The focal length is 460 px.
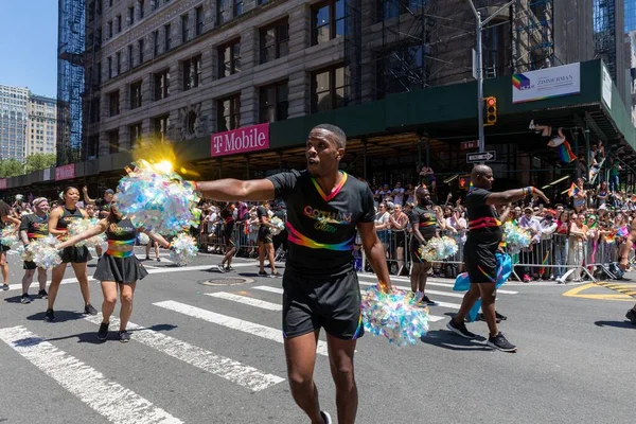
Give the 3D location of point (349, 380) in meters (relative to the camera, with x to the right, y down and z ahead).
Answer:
(0.19, 1.02, 2.76)

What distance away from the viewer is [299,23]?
25.4m

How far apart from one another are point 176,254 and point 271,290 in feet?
11.5

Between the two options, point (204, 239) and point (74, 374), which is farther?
point (204, 239)

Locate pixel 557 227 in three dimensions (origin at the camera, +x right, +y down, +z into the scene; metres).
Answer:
(5.93, 0.38, 11.29)

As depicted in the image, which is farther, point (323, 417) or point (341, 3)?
point (341, 3)

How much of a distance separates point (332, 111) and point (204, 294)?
38.9 feet

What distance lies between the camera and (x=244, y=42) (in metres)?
28.5

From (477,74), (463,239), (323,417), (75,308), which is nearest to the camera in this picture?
(323,417)

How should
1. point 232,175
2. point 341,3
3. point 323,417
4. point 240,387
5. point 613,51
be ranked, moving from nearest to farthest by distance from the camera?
point 323,417
point 240,387
point 341,3
point 232,175
point 613,51

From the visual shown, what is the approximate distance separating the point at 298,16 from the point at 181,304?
21768mm

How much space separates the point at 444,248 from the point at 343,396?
491cm

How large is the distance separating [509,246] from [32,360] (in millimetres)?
7883

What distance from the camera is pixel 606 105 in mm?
14172

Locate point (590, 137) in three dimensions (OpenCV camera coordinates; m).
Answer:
(10.63, -2.91, 17.72)

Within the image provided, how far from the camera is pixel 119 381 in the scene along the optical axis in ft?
14.0

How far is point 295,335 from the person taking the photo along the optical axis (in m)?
2.68

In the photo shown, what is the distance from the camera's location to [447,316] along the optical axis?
689 centimetres

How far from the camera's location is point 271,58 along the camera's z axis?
90.5 ft

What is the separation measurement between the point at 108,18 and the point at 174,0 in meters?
12.4

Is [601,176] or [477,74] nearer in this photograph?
[477,74]

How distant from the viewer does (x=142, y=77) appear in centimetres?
3738

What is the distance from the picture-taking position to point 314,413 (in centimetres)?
276
